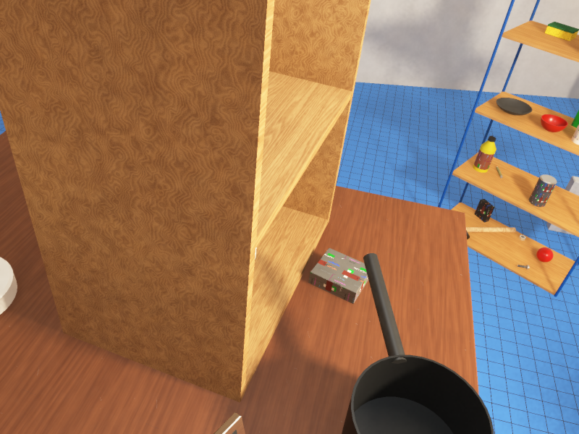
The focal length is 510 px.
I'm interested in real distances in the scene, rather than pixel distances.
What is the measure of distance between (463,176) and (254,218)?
1890 mm

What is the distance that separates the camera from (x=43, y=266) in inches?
33.73

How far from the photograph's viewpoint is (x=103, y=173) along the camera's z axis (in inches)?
20.84

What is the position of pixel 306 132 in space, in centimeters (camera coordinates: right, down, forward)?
(2.4, -12.0, 71.5)

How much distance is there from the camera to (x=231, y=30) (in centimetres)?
38.9

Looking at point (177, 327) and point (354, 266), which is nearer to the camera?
point (177, 327)

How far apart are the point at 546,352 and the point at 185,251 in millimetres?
1775

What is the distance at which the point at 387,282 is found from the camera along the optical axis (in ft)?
2.978

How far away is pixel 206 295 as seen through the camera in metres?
0.588

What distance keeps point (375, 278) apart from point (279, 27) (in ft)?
1.396

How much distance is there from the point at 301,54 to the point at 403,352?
19.26 inches

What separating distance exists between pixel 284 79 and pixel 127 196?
406mm

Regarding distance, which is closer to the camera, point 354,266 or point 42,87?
point 42,87

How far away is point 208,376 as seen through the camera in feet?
2.257

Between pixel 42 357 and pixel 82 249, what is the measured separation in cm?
21.5

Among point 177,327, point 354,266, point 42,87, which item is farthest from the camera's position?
point 354,266

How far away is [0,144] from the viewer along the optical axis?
1.125 metres

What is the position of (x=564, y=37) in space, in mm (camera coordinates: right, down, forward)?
(1004, -655, 1858)

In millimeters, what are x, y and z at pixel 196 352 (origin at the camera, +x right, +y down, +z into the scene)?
(-121, 177, 664)

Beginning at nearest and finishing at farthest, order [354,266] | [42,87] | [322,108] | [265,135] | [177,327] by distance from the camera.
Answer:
[42,87]
[177,327]
[265,135]
[322,108]
[354,266]

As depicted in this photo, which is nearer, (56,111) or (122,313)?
(56,111)

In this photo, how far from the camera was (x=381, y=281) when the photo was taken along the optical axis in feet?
2.444

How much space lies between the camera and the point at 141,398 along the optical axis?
2.261 ft
